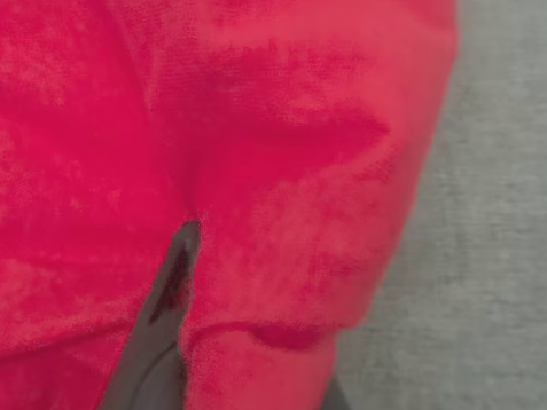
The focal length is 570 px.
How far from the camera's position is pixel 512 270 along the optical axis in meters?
0.098

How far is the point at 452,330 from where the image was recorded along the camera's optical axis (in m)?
0.096

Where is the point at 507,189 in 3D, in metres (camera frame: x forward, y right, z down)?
(0.103, 0.041, -0.003)

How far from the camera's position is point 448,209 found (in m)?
0.103

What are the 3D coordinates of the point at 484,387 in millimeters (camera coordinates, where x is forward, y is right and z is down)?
(93, 33, 29)

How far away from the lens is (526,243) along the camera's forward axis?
0.099m

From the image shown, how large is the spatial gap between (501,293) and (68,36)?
103mm

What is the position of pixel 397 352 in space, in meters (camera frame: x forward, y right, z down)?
(0.096, 0.020, 0.024)

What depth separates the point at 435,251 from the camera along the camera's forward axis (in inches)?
3.97

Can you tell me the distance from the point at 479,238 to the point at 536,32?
4.4 centimetres

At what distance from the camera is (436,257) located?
101 millimetres

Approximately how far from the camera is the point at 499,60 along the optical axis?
0.112 metres

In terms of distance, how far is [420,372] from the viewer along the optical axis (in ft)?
0.311

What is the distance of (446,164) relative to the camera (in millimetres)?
106
